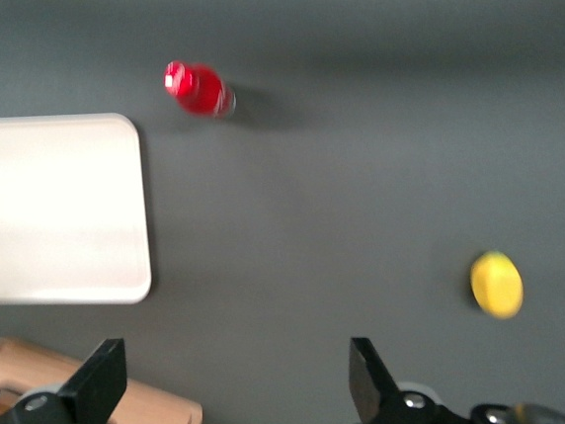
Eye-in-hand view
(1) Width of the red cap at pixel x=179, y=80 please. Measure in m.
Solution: Around 0.026m
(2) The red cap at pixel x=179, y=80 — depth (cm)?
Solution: Around 33.4cm
